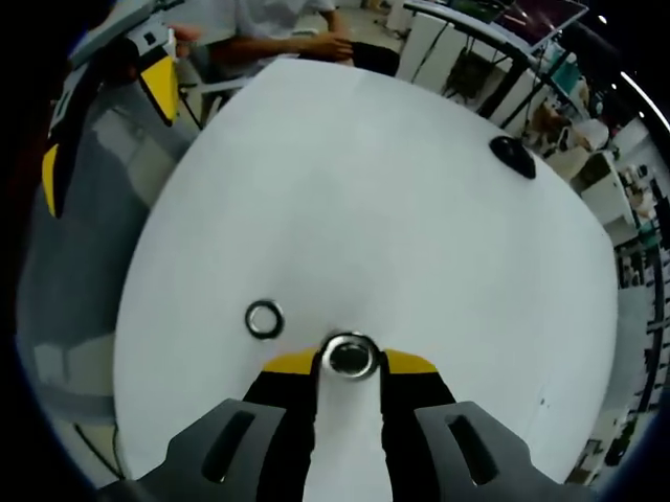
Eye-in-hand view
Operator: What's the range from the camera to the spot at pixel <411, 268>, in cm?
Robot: I'd estimate 20.3cm.
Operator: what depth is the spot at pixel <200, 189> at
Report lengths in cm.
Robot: The depth is 20.2cm.
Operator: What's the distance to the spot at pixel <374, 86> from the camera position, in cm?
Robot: About 28.3cm from the camera.
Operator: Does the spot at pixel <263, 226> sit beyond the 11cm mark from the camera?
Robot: Yes
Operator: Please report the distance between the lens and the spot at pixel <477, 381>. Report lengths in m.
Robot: About 0.177m from the camera.
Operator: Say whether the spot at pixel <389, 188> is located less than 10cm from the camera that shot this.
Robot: No
